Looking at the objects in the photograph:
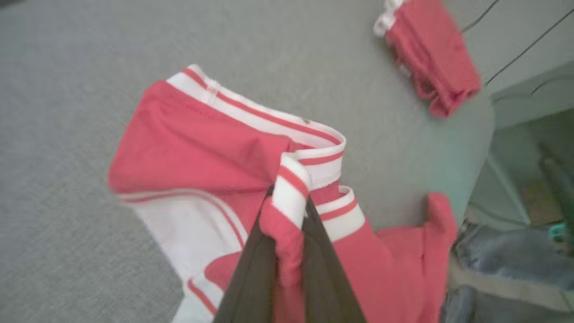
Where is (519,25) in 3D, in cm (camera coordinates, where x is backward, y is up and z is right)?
(-60.3, 43.7, 69.7)

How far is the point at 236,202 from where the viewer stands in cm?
13.9

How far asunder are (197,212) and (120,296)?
0.066 m

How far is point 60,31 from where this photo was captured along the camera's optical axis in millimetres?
148

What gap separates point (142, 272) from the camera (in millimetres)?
134

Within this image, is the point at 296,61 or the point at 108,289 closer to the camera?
the point at 108,289

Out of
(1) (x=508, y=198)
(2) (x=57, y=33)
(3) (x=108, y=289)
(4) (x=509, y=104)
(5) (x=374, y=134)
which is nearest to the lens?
(3) (x=108, y=289)

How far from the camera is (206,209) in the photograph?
142 millimetres

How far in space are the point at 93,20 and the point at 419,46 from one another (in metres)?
0.312

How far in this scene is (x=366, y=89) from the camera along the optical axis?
0.797 ft

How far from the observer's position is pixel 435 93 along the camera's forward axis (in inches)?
10.58

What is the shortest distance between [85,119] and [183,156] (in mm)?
75

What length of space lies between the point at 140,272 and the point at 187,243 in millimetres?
32

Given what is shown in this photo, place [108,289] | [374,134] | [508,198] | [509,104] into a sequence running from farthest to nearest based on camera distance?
[508,198], [509,104], [374,134], [108,289]

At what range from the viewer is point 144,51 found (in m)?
0.163

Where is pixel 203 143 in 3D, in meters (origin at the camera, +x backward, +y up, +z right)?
(-0.130, 0.017, -0.049)

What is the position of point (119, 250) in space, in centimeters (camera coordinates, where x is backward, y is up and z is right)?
(-13.2, -4.9, -10.3)

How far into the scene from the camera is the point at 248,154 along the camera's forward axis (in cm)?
12.7

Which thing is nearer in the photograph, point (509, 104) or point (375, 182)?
point (375, 182)

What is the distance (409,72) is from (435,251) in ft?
0.707

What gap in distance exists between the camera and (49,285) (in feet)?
0.380

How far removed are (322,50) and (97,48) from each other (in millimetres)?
195
